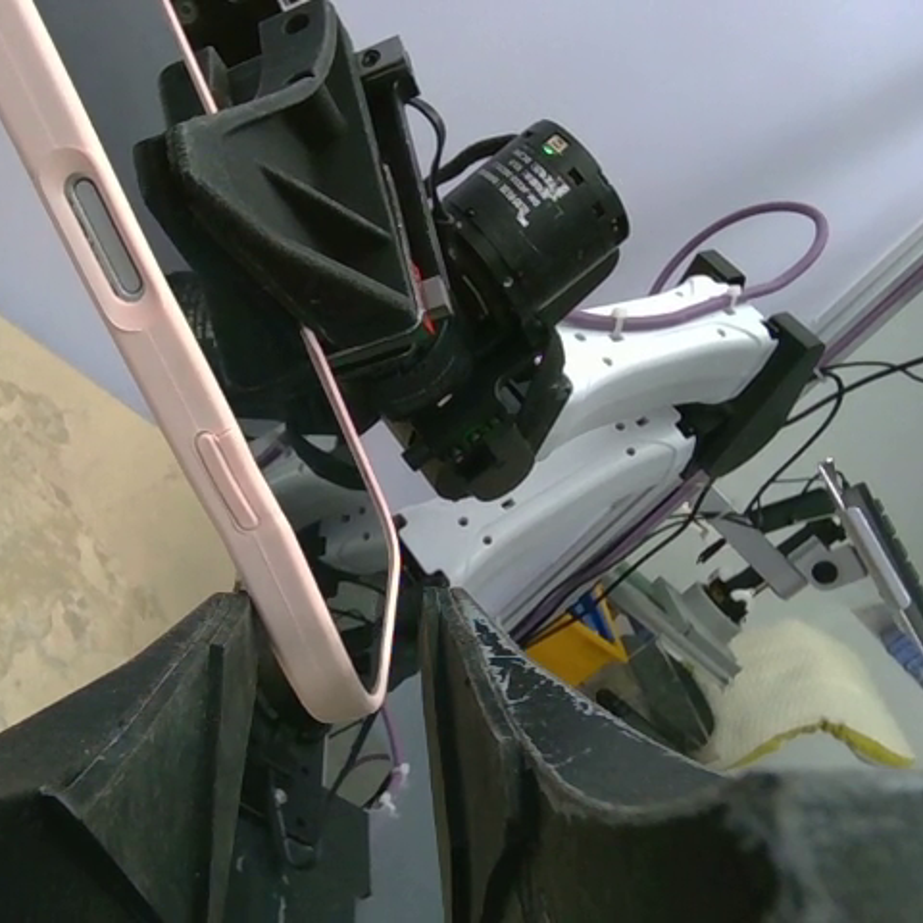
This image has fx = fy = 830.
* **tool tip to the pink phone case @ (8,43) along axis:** 3.1 cm
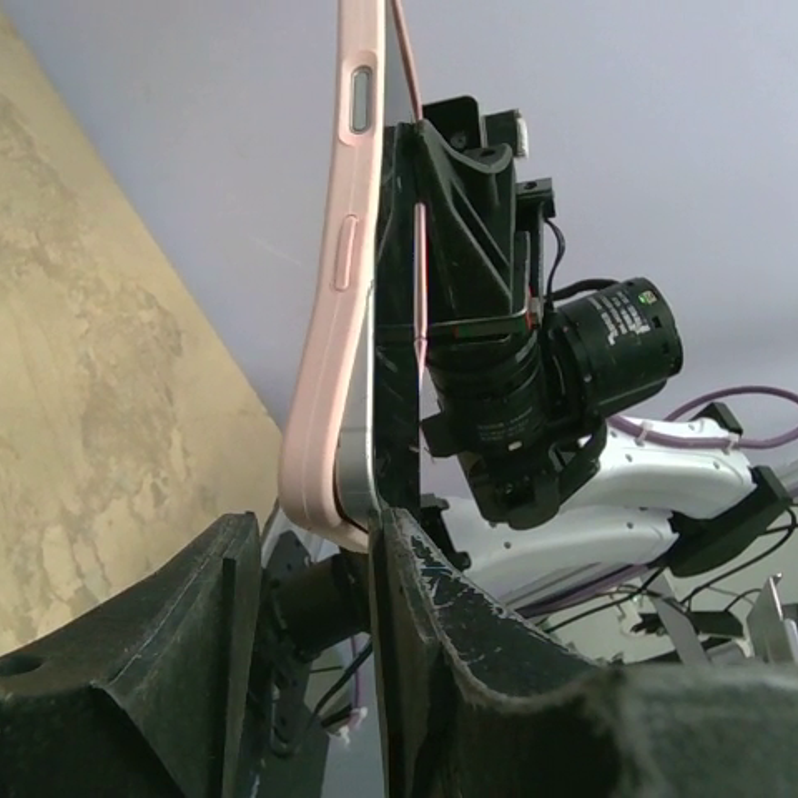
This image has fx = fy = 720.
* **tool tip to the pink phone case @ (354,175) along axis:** 6.2 cm
